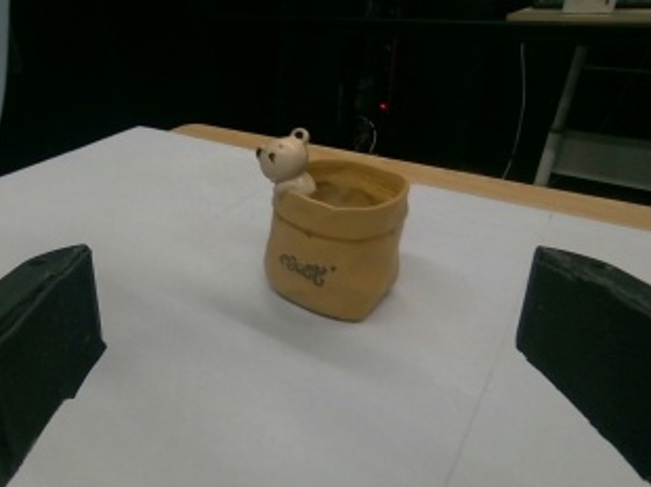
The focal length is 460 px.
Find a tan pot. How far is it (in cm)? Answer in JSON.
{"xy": [334, 240], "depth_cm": 24.7}
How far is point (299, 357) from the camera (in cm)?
25.2
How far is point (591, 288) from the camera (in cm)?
7.6
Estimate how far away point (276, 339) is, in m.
0.266
